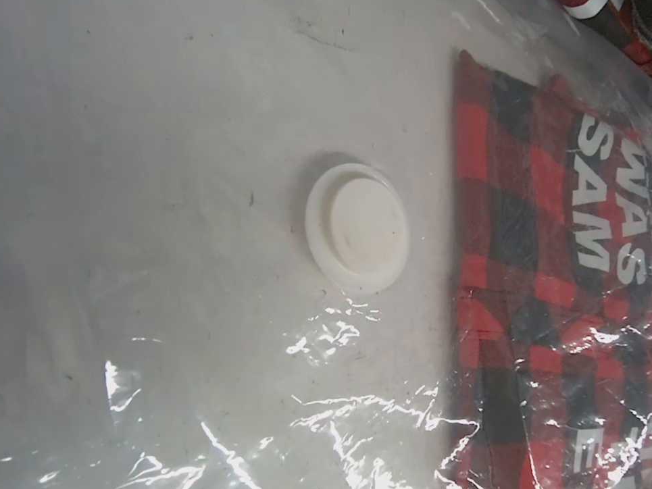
**Distance of the folded red-and-black plaid shirt at (565,346) from the lens?**
10.5 inches

**Depth-wise, which is further back, the spot at pixel (286,185) or the vacuum bag at (122,417)?**
The spot at pixel (286,185)

**closer to camera: the spot at pixel (572,71) or the spot at pixel (313,437)?**
The spot at pixel (313,437)

**Guess how far the spot at pixel (158,244) is from the lens.**
6.6 inches

**The spot at pixel (130,458) or the spot at pixel (355,11): which one is nearer the camera?**
The spot at pixel (130,458)

**What's the distance from my viewpoint to the spot at pixel (292,328)?**
7.5 inches

